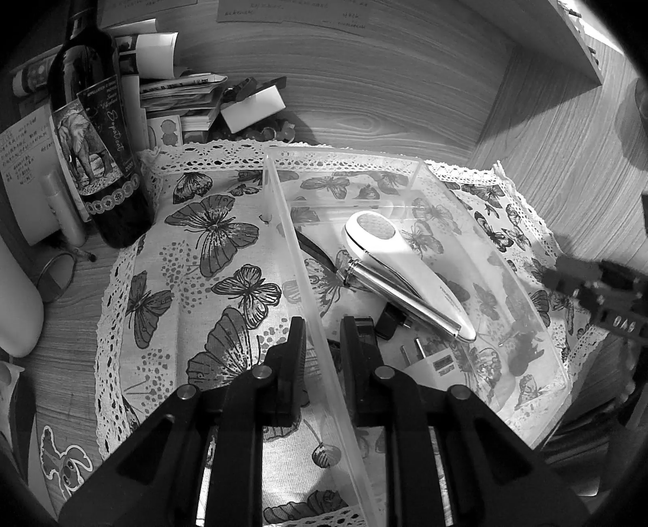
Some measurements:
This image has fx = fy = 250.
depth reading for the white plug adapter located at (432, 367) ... 127 millimetres.
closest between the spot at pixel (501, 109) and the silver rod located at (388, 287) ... The silver rod located at (388, 287).
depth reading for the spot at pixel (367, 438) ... 128 millimetres.
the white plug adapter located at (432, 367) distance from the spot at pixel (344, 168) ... 180 millimetres.
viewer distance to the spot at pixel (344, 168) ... 218 millimetres.
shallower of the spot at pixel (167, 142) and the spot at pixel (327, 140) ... The spot at pixel (167, 142).
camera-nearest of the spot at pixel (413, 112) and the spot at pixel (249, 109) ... The spot at pixel (249, 109).
